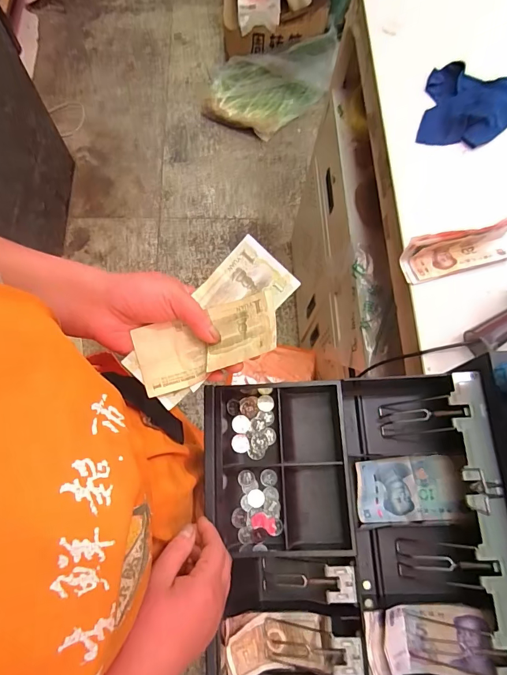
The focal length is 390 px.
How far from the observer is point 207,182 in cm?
164.8

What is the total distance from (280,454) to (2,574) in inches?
12.64

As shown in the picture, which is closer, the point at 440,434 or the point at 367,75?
the point at 440,434

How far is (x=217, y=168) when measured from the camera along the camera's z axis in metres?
1.65

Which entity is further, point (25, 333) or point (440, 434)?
point (440, 434)

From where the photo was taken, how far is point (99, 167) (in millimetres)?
1639

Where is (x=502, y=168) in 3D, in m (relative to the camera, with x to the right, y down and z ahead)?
(0.381, -0.256, 0.638)

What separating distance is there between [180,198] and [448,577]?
62.55 inches

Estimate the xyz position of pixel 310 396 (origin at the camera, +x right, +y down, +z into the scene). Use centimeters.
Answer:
(6.7, 7.2, 46.0)

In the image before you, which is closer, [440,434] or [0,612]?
[0,612]

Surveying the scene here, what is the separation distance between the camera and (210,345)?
339 millimetres

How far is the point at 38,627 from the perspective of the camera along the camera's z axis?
157mm

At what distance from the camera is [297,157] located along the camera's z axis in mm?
1771

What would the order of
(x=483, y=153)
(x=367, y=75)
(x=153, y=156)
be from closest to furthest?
(x=483, y=153) → (x=367, y=75) → (x=153, y=156)

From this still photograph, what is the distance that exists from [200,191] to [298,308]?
64.3cm

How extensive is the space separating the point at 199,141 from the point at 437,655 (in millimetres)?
1812

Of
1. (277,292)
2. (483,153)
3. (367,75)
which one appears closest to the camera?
(277,292)

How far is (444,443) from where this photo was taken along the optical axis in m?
0.42

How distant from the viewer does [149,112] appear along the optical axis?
74.22 inches

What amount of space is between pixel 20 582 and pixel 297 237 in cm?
140.3

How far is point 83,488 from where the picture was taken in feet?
0.63

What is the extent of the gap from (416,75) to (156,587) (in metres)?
0.82

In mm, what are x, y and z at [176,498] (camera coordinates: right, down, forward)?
(-74, 155, 357)
